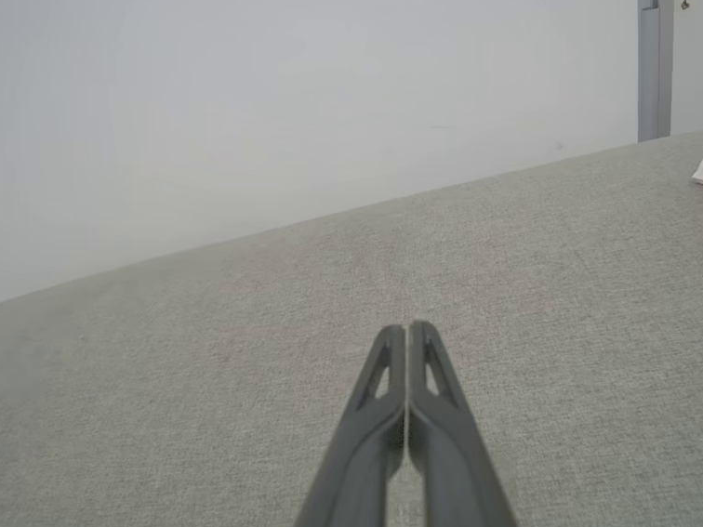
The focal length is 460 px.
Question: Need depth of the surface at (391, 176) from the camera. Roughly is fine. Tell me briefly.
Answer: Maybe 66 cm.

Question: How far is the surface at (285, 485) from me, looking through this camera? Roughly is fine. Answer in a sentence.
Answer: That's 22 cm.

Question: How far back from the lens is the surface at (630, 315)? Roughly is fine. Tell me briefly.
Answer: Estimated at 23 cm.

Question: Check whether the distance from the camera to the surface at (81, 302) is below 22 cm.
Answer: no

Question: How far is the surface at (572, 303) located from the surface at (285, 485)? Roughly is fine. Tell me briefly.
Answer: Estimated: 18 cm.

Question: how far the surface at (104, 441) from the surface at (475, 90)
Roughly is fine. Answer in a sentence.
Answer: They're about 55 cm apart.

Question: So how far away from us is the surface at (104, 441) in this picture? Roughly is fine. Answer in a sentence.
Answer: I'd estimate 29 cm.

